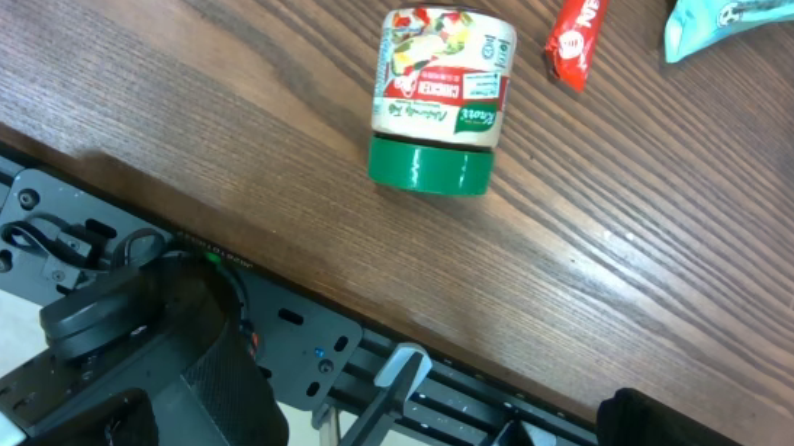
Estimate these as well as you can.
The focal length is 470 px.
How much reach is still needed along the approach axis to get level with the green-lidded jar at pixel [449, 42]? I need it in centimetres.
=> 15.8 centimetres
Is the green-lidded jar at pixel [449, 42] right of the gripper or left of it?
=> Right
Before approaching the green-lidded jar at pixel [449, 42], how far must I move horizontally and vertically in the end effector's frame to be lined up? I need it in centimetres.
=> Right by 3.0 centimetres, then up by 6.2 centimetres
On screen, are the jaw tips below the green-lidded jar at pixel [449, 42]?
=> Yes
